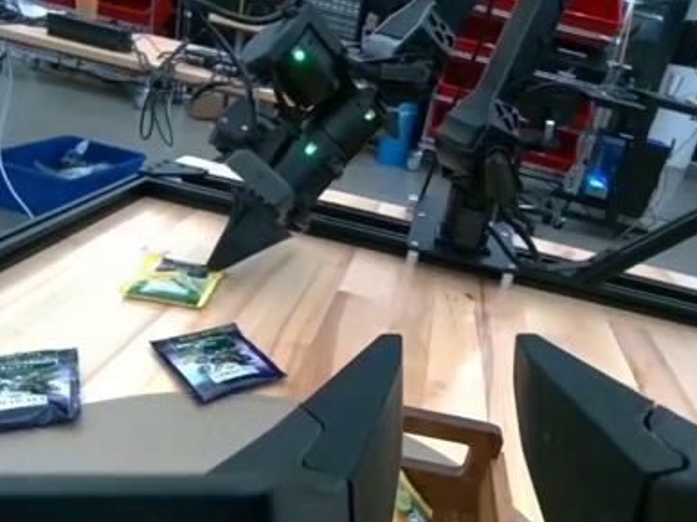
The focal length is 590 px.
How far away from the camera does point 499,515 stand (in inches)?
10.18

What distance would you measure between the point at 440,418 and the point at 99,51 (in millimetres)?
1989

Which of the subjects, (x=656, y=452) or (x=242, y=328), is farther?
(x=242, y=328)

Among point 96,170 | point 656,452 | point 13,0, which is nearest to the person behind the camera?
point 656,452

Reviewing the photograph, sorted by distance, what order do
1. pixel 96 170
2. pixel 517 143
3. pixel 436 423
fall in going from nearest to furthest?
pixel 436 423 < pixel 517 143 < pixel 96 170

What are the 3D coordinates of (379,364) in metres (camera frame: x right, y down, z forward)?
(0.005, 0.016, 0.090)

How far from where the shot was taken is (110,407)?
0.36m

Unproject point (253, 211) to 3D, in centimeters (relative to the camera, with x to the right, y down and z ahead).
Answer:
(-8.2, -4.3, 52.4)

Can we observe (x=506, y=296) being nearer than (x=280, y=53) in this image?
No

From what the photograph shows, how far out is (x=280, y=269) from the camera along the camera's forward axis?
567 mm

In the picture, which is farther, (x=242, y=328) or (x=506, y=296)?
(x=506, y=296)

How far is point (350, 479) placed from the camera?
0.06 metres

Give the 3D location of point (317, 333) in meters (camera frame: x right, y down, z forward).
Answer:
(-0.023, 0.058, 0.471)

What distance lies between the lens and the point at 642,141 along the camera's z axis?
10.860 ft

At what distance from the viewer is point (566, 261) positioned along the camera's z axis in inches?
26.04

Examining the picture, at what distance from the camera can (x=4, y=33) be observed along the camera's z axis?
78.55 inches

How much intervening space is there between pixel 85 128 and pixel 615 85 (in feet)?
10.32

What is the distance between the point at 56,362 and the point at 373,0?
156.58 inches

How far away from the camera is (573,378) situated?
0.264 ft

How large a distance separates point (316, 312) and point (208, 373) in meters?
0.13

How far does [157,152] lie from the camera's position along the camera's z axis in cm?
335.8

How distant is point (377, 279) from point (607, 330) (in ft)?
0.79

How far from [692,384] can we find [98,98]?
4.23 m
